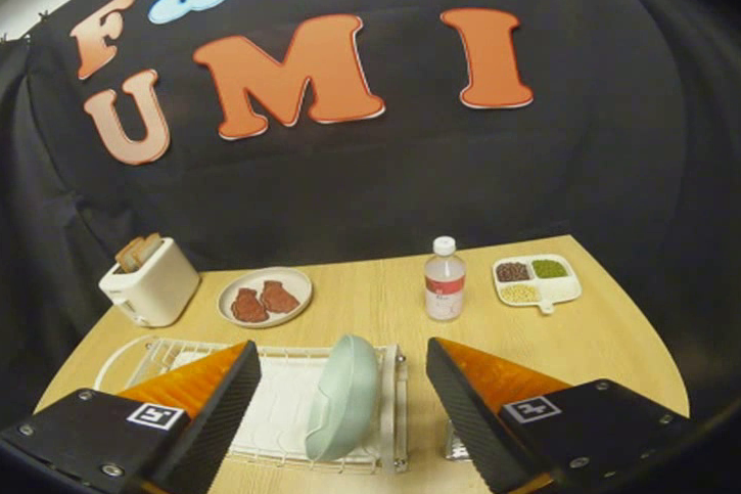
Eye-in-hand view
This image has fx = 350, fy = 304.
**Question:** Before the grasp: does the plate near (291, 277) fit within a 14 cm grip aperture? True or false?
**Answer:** False

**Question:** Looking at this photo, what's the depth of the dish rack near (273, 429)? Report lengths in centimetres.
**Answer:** 39.6

